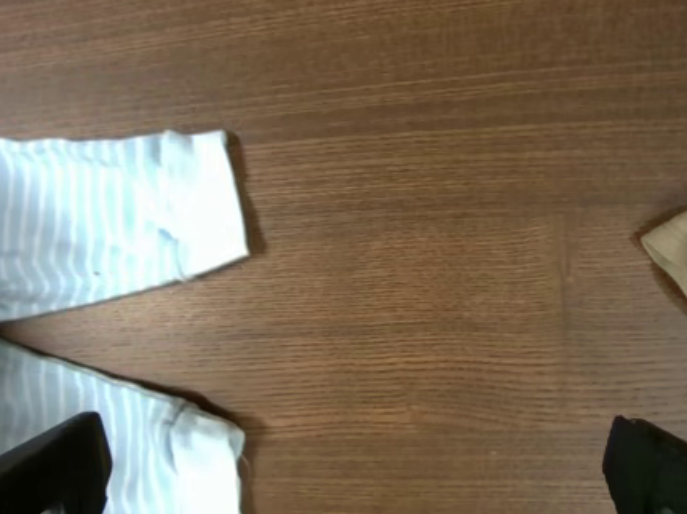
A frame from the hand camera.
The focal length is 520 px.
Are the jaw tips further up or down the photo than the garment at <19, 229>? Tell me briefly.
In the photo, the jaw tips appear further down.
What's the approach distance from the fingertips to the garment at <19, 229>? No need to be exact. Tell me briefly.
Still 19cm.
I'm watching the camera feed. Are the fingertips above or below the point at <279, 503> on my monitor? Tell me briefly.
In the picture, the fingertips are above the point at <279, 503>.
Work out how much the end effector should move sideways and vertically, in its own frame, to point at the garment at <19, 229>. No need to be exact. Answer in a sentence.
You'd move 19cm left and 4cm down.
